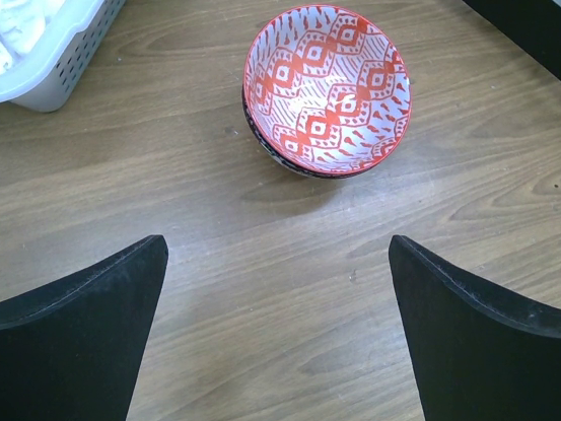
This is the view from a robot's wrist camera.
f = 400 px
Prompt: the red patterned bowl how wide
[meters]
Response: The red patterned bowl measures 0.12 m across.

